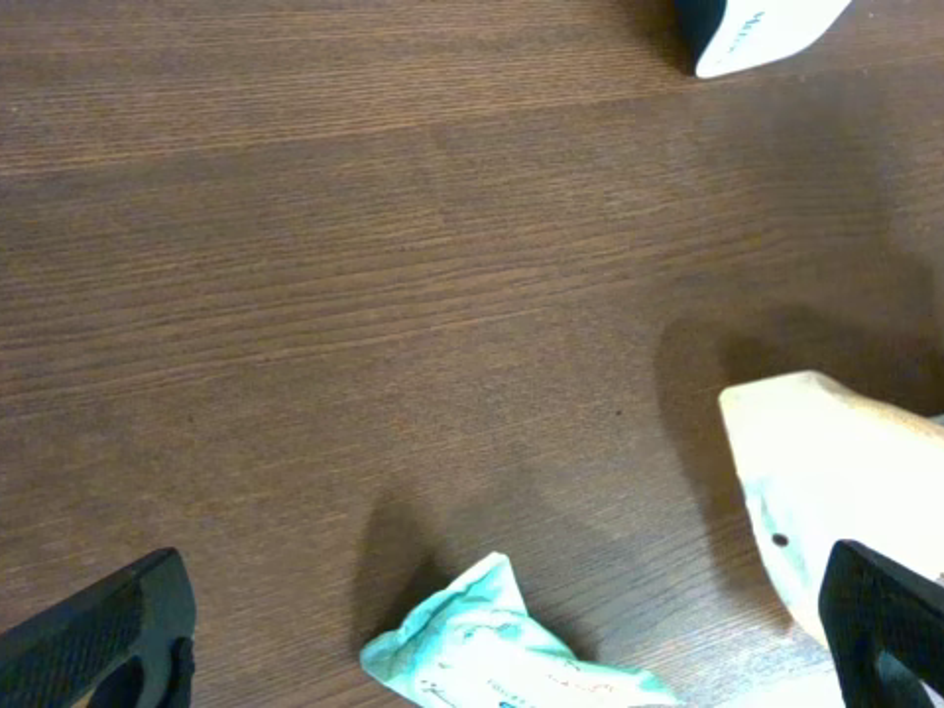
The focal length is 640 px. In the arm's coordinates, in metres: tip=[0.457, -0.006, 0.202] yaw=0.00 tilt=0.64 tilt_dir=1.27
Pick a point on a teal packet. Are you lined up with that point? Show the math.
Teal packet: at (472, 655)
Where the gripper would land if it went straight down: (408, 491)
Gap right in the picture ≈ 0.026 m
Gap up in the picture ≈ -0.064 m
Picture right, in the arm's axes = (cos(yaw), sin(yaw)) = (cos(0.00), sin(0.00)) = (1.000, 0.000)
Picture up, in the arm's axes = (-sin(yaw), cos(yaw)) = (0.000, 1.000)
Move = gap right × picture right + gap up × picture up = 0.026 × (1.000, 0.000) + (-0.064) × (0.000, 1.000) = (0.026, -0.064) m
Target = tip + move = (0.457, -0.006) + (0.026, -0.064) = (0.483, -0.070) m
Distance to move = √(0.026² + (-0.064)²) = 0.069 m
Lined up (within 0.02 m)? 0.069 ≥ 0.02, so no
